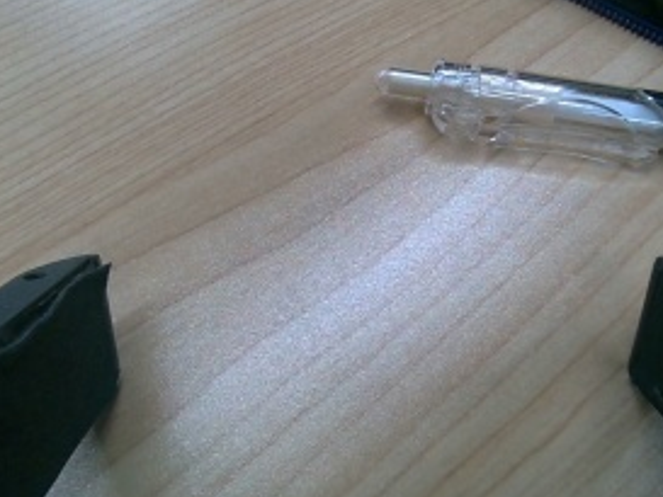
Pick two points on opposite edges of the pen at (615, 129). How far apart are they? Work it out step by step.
Actual span ≈ 1.4 cm
Edges: (611, 158), (621, 89)
Apparent span = √((621 − 611)² + (158 − 89)²) = 70 px
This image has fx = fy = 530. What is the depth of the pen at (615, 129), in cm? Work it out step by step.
Distance = focal length × actual span ÷ apparent span = 530 × 1.4 ÷ 70 = 10.6 cm
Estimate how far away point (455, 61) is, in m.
0.126
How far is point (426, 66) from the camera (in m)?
0.126
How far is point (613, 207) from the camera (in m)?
0.111
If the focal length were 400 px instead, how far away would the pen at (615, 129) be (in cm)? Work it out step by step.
Distance = focal length × actual span ÷ apparent span = 400 × 1.4 ÷ 70 = 8.0 cm
